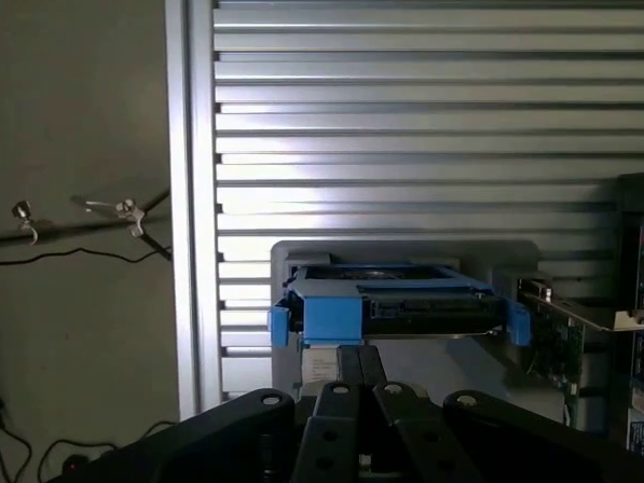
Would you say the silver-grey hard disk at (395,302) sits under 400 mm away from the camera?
Yes.
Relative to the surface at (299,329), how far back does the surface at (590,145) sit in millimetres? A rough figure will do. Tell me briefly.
by 146 mm
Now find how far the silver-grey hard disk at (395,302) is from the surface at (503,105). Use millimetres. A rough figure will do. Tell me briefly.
approx 226 mm
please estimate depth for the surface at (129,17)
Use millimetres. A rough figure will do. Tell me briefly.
Somewhere near 1155 mm.
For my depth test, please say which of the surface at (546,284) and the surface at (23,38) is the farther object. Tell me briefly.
Farther: the surface at (23,38)
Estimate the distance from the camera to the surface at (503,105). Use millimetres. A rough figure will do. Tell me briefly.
Somewhere near 335 mm.
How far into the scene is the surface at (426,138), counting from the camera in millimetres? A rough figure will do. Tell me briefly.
I'd say 338 mm.
